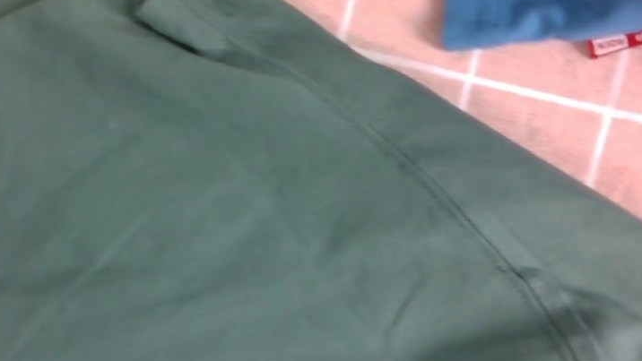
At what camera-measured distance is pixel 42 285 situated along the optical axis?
272mm

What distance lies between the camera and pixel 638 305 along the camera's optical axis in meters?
0.265

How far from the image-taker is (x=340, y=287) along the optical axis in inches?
10.85

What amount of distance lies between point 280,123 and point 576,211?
0.102 m

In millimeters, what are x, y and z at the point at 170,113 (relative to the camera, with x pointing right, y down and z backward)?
(-51, -23, -276)

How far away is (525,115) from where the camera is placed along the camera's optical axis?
28.1 cm

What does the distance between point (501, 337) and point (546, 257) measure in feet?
0.099

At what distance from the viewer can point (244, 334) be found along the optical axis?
0.897ft

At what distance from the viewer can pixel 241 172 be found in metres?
0.275

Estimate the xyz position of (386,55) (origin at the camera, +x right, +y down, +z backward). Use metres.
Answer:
(0.023, -0.044, -0.291)

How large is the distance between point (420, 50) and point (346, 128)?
4.1 centimetres

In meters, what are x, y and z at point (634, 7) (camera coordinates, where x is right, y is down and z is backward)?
(0.097, -0.053, -0.261)

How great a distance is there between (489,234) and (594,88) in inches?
2.37

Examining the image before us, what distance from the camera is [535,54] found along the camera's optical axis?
0.934ft

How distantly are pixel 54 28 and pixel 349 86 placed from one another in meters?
0.103

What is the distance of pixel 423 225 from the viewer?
27.5cm

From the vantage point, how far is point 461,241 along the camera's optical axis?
0.902 ft

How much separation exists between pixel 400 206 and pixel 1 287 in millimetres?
139
